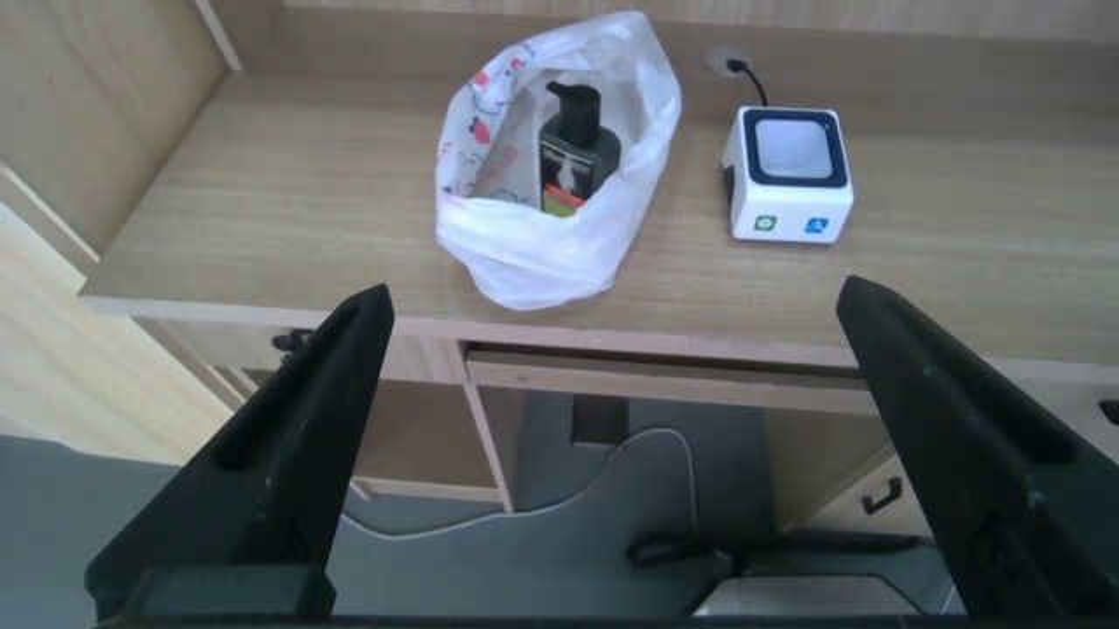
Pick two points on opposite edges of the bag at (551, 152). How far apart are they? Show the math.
Actual size ≈ 18.8 cm
Edges: (446, 122), (654, 183)
Apparent size = √((654 − 446)² + (183 − 122)²) = 217 px
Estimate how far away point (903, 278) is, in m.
0.511
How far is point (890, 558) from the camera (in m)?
1.050
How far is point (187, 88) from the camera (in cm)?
62.3
